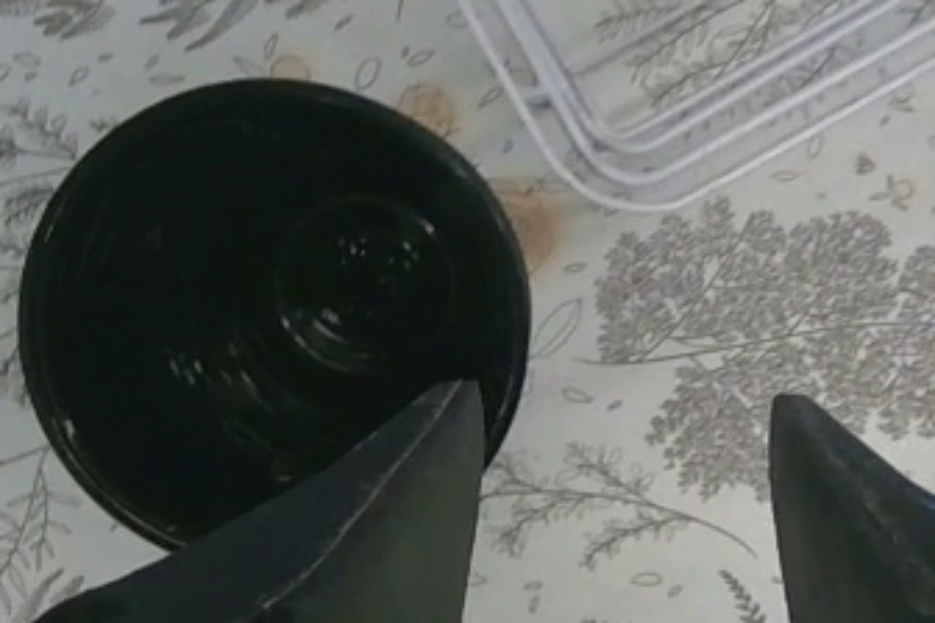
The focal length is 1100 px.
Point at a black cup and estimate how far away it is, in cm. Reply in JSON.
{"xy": [268, 260], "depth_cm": 27.2}
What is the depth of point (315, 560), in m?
0.086
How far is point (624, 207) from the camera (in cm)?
31.2
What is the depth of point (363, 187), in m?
0.270
